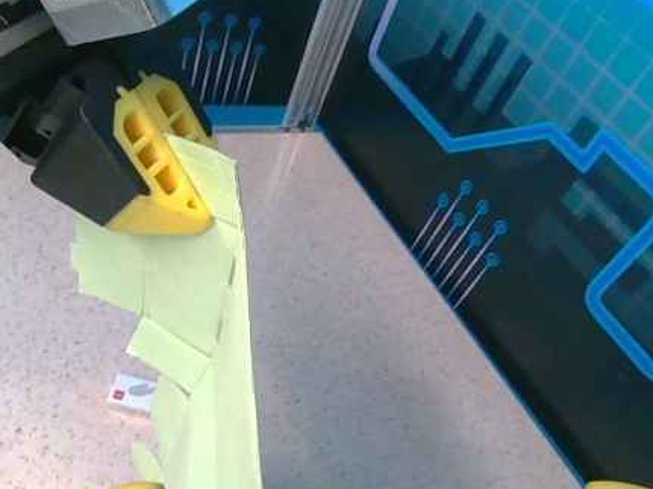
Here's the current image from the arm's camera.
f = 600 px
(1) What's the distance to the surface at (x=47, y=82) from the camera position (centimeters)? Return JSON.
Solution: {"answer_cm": 21.7}
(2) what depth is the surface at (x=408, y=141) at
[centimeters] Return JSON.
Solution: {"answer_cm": 84.0}
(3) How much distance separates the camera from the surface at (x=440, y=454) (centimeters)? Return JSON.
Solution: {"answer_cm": 60.3}
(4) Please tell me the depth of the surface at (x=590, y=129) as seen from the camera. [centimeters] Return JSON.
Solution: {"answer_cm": 61.6}
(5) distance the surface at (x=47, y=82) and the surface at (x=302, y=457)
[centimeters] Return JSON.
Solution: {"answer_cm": 42.7}
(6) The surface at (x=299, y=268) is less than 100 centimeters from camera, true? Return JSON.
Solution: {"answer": true}
